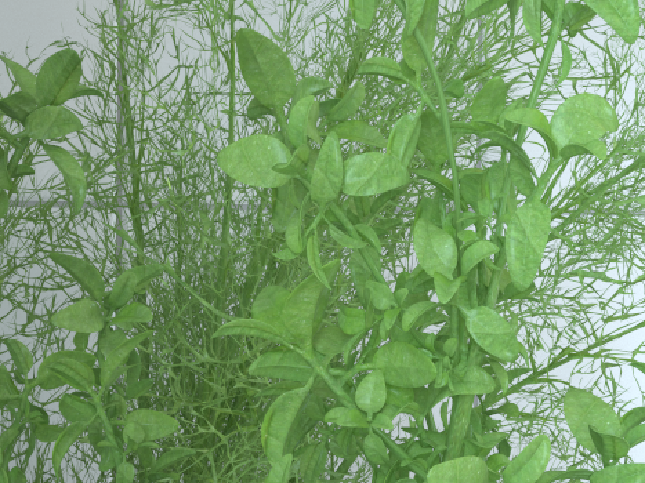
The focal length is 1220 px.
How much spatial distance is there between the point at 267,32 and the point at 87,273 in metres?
0.37

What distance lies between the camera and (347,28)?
1.14 feet

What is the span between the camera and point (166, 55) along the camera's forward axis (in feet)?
1.91

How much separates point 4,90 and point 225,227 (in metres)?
0.26

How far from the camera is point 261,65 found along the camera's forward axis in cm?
21

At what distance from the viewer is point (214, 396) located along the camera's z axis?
1.25 feet

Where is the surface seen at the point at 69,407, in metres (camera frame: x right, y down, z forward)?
(-0.04, 0.03, 0.20)

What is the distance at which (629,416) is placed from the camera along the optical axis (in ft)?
0.74

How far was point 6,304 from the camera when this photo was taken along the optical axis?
56 centimetres

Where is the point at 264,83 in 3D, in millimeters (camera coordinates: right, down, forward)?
(-10, -27, 208)

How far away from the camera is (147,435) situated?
21cm

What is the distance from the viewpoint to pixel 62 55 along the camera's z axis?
0.21m

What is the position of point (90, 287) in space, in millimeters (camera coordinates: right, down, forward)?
(-47, 9, 247)

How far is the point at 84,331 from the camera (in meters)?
0.23
